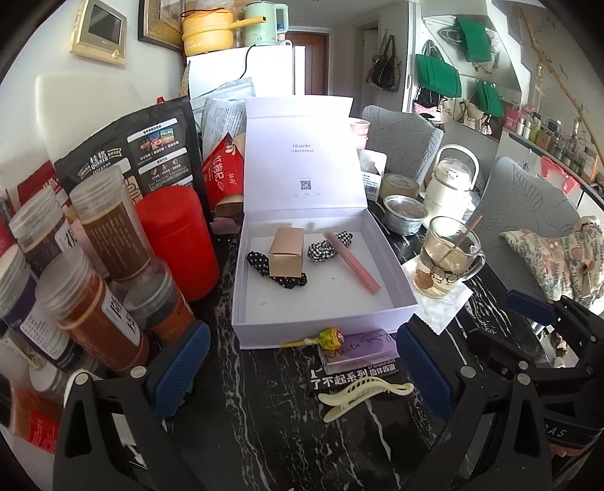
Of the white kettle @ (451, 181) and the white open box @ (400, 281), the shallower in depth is the white open box.
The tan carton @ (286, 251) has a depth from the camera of 30.9 cm.
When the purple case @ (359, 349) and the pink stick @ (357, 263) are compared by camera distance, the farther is the pink stick.
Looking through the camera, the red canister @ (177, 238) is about 24.6 cm away.
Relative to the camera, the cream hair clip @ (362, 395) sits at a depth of 20.7 cm.
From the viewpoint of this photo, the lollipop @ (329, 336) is 23.7 cm away.
